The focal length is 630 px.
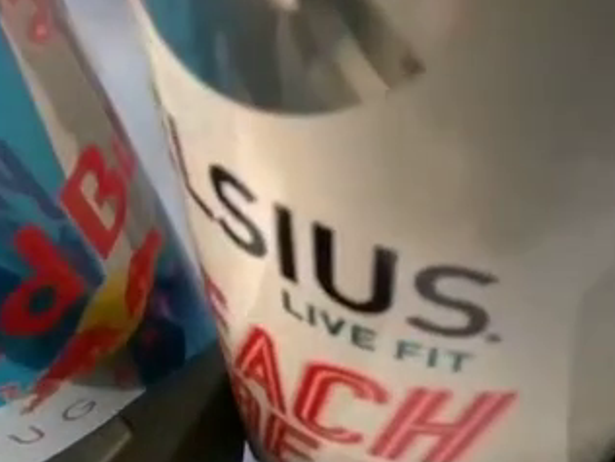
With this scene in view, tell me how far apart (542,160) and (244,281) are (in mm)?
30

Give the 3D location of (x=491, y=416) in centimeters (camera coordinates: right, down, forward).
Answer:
(1.8, 1.8, 5.9)

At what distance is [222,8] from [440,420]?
0.139ft

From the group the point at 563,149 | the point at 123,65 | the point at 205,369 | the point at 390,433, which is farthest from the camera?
the point at 123,65

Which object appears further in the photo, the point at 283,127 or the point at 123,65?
the point at 123,65

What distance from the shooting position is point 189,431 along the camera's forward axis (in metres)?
0.069

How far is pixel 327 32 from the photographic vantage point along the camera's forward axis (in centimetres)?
3.8

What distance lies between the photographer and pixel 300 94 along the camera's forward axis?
0.136 feet

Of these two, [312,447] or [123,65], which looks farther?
[123,65]

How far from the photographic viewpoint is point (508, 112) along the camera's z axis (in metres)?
0.037

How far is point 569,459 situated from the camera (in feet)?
0.220

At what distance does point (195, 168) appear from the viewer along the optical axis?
0.176 ft

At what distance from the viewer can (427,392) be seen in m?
0.058

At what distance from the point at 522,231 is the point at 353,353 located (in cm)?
2.1

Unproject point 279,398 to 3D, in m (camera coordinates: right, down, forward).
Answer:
(-0.003, 0.018, 0.068)

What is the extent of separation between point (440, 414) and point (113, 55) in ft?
0.598

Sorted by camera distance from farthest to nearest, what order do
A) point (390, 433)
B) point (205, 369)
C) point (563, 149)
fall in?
point (205, 369) → point (390, 433) → point (563, 149)

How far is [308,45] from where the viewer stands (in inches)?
1.54

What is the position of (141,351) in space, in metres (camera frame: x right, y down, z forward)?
(-0.026, 0.019, 0.103)

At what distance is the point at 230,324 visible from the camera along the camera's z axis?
2.62 inches

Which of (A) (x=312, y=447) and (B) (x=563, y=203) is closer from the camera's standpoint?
(B) (x=563, y=203)

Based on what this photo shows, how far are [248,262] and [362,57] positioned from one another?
0.024m
